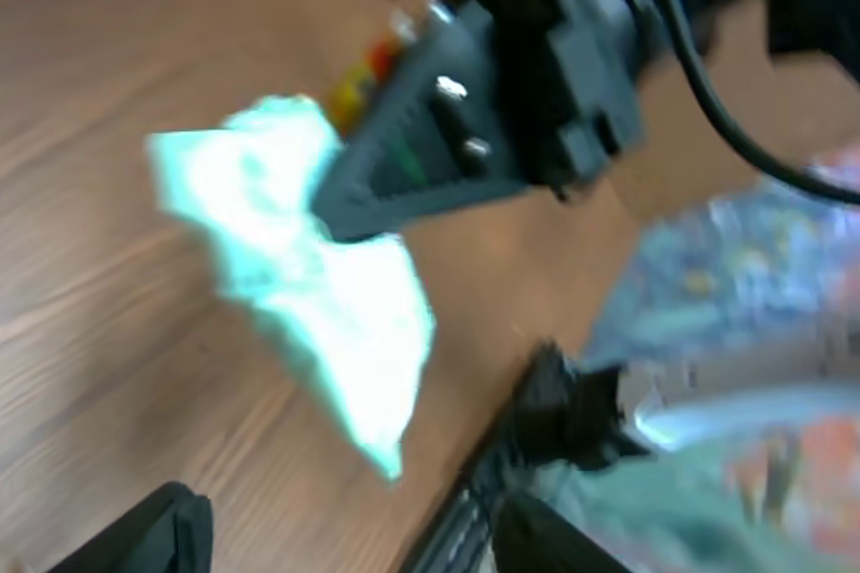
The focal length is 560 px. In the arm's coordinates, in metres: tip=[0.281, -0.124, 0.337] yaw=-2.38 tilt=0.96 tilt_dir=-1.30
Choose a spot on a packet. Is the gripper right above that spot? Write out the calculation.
Packet: pixel (312, 321)
Spot straight below the gripper: (48, 510)
Error right in the picture ≈ 0.023 m
Error up in the picture ≈ 0.054 m
Picture right, in the arm's axes = (cos(yaw), sin(yaw)) = (cos(-2.38), sin(-2.38)) = (-0.724, -0.690)
Picture up, in the arm's axes = (-sin(yaw), cos(yaw)) = (0.690, -0.724)
Move = error right × picture right + error up × picture up = 0.023 × (-0.724, -0.690) + 0.054 × (0.690, -0.724) = (0.021, -0.055) m
Target = tip + move = (0.281, -0.124) + (0.021, -0.055) = (0.302, -0.179) m
Distance to move = √(0.021² + (-0.055)²) = 0.059 m
Lined up (within 0.02 m)? 0.059 ≥ 0.02, so no
